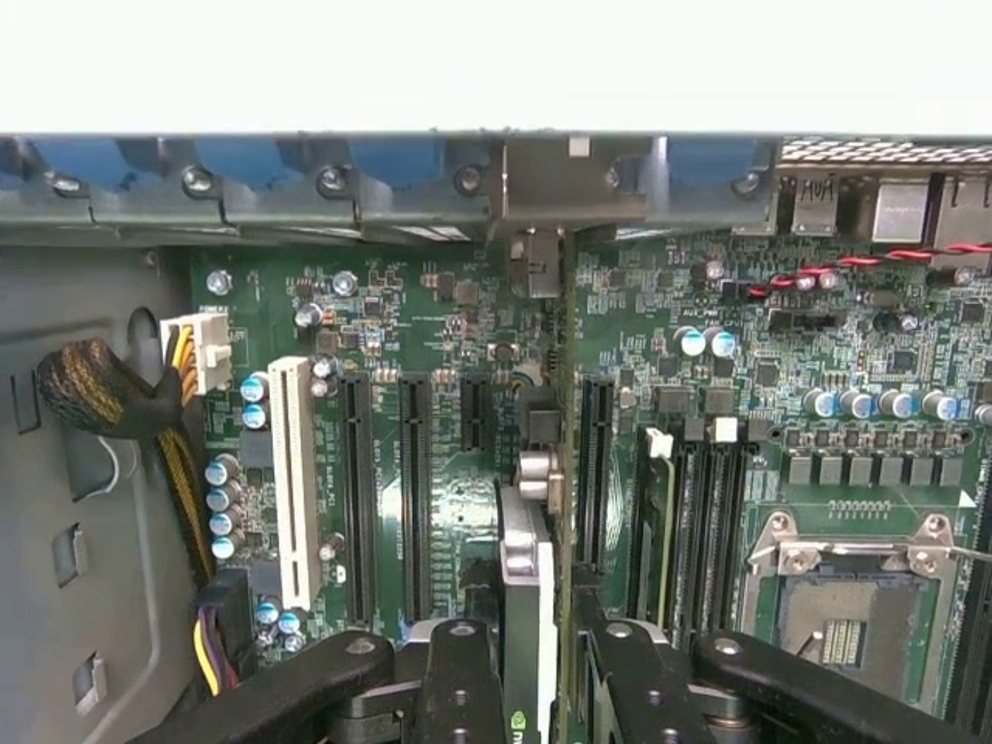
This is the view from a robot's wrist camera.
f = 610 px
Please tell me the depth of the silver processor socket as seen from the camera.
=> ~8.7 inches
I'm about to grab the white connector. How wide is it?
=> ~0.5 inches
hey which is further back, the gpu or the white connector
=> The white connector
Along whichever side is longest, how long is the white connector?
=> ~3.5 inches
